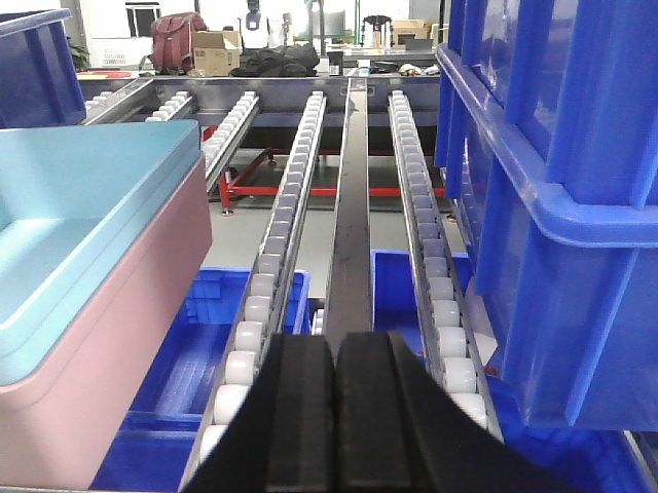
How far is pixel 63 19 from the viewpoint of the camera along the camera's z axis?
2.746 ft

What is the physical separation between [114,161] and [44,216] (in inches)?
4.18

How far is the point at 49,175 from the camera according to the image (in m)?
0.505

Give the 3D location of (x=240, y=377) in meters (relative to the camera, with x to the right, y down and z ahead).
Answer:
(-0.066, 0.110, 0.376)

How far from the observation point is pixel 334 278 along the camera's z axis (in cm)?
47.1

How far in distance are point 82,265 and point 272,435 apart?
0.791 ft

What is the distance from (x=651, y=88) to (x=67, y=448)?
0.336 metres

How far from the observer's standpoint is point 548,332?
29.3 centimetres

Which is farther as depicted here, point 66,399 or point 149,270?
point 149,270

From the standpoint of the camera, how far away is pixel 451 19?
23.77 inches

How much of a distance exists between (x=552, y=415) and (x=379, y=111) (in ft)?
2.740

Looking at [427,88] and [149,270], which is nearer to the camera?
[149,270]

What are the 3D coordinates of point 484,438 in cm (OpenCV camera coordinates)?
(2.3, 3.1, 7.5)

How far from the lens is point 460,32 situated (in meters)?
0.564

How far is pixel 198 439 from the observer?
337mm

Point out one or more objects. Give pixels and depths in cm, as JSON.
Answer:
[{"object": "roller rail", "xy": [268, 278], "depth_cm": 48.2}, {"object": "large dark blue crate", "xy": [555, 205], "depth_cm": 24.8}]

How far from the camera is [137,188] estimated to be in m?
0.347

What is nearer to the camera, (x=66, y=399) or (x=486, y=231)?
(x=66, y=399)
